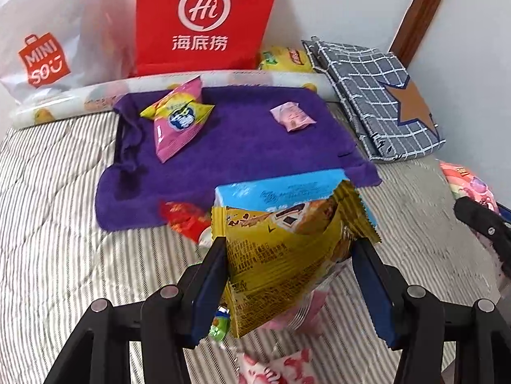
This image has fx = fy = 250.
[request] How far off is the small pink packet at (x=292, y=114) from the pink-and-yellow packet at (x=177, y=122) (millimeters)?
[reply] ~182 mm
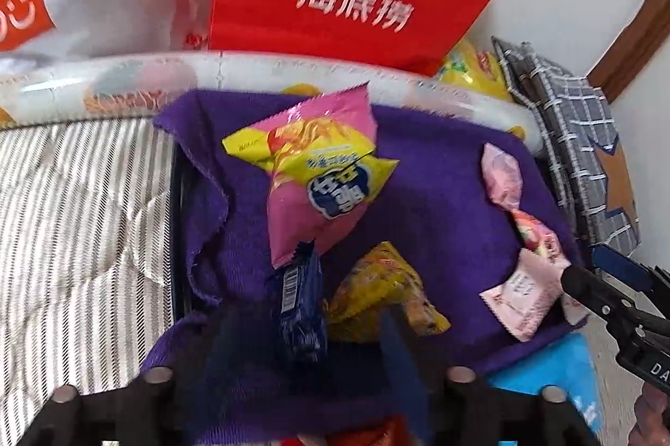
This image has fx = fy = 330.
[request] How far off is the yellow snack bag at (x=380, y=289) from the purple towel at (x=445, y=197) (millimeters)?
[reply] ~139 mm
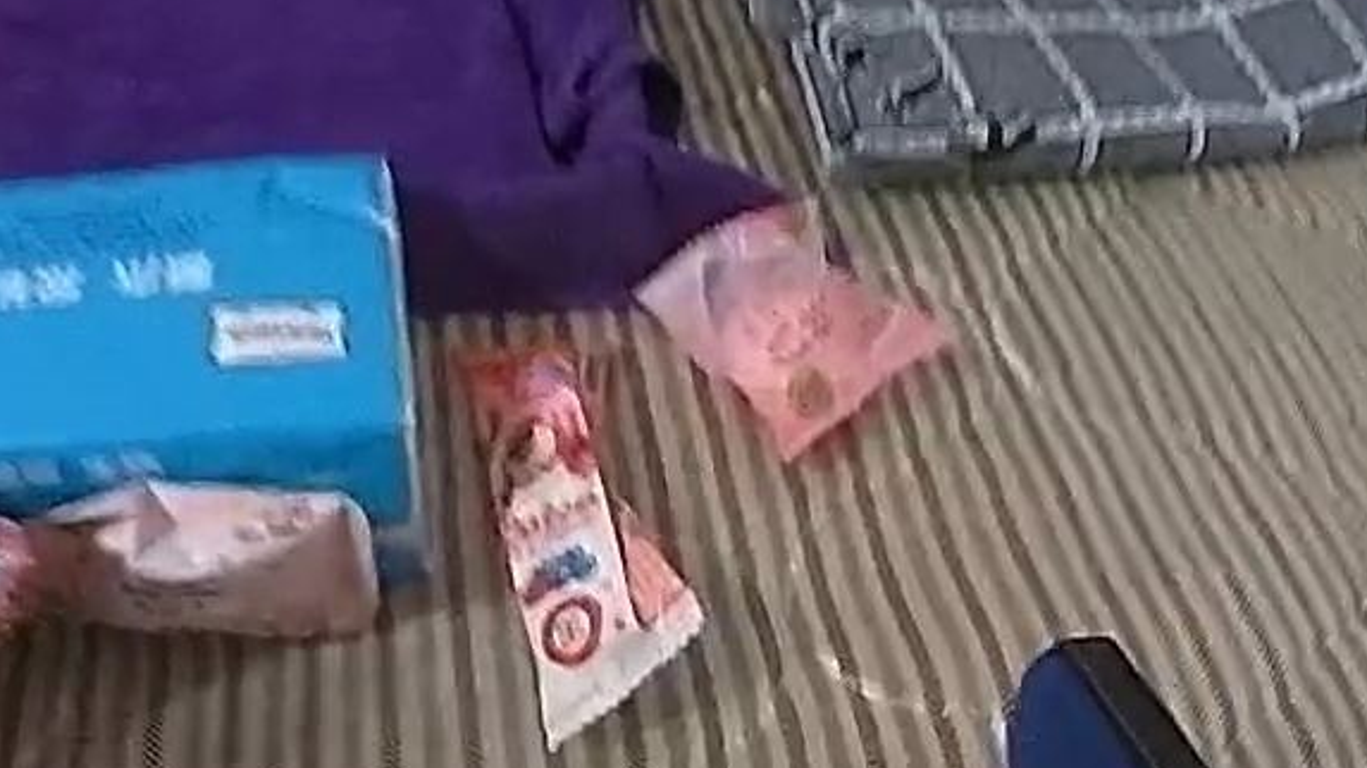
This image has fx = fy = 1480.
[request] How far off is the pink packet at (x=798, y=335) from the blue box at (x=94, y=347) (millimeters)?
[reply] ~159 mm
